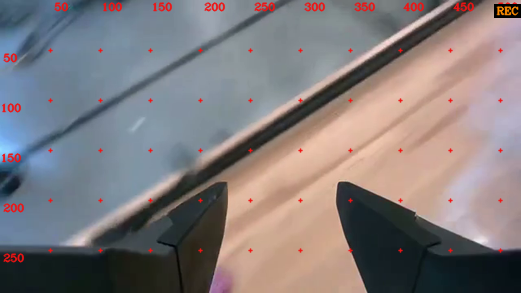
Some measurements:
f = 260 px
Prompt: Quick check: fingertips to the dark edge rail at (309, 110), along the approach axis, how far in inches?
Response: Approximately 13.5 inches.

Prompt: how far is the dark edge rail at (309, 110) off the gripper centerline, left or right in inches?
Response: Roughly 2.7 inches to the right for the dark edge rail at (309, 110).

